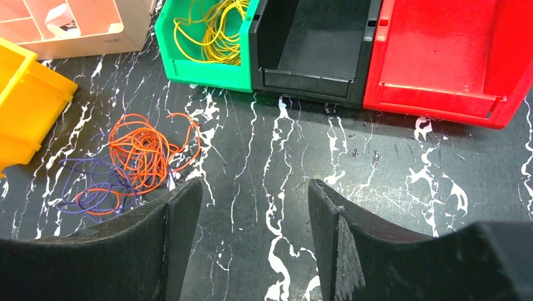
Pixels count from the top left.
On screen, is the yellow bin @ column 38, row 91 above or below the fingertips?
above

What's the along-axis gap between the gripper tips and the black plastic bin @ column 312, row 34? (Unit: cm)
25 centimetres

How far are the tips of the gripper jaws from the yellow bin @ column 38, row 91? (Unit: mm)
413 millimetres

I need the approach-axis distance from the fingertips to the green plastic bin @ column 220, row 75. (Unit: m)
0.19 metres

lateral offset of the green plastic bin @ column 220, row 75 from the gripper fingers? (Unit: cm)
left 4 centimetres

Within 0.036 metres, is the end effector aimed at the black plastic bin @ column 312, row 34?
nope

